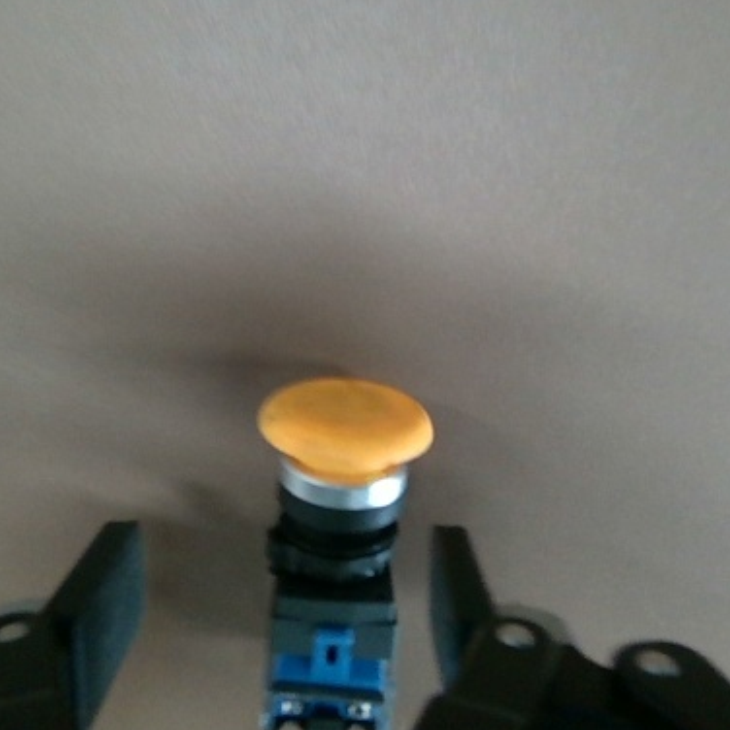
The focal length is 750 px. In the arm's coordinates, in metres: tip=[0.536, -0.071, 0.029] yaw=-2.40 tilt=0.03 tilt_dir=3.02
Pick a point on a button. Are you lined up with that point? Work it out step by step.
Button: at (338, 556)
Going straight down, the gripper lands at: (290, 547)
Gap right in the picture ≈ 0.011 m
Gap up in the picture ≈ -0.001 m
Picture right, in the arm's axes = (cos(yaw), sin(yaw)) = (cos(-2.40), sin(-2.40)) = (-0.737, -0.675)
Picture up, in the arm's axes = (-sin(yaw), cos(yaw)) = (0.675, -0.737)
Move = gap right · picture right + gap up · picture up = 0.011 · (-0.737, -0.675) + (-0.001) · (0.675, -0.737) = (-0.009, -0.007) m
Target = tip + move = (0.536, -0.071) + (-0.009, -0.007) = (0.527, -0.078) m
Distance to move = √((-0.009)² + (-0.007)²) = 0.011 m
Lined up (within 0.02 m)? 0.011 < 0.02, so yes
